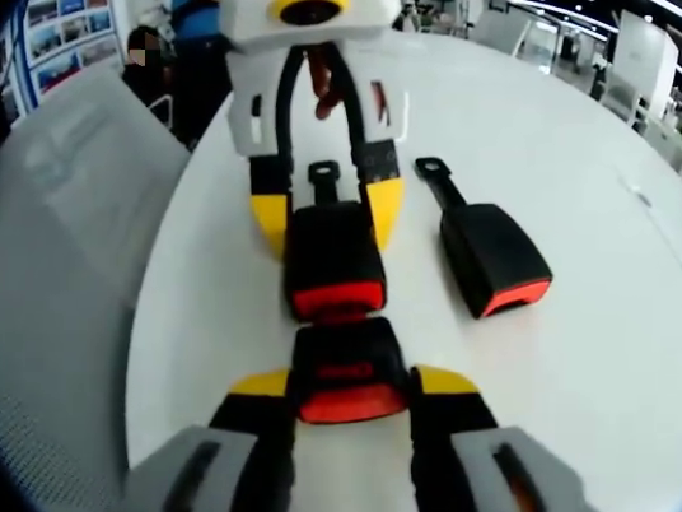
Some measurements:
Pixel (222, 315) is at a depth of 0.155 meters.
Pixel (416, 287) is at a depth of 0.157 meters.
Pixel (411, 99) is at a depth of 0.347 meters.
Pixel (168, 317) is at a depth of 0.155 meters.
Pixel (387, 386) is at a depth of 0.102 meters.
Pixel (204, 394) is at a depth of 0.124 meters.
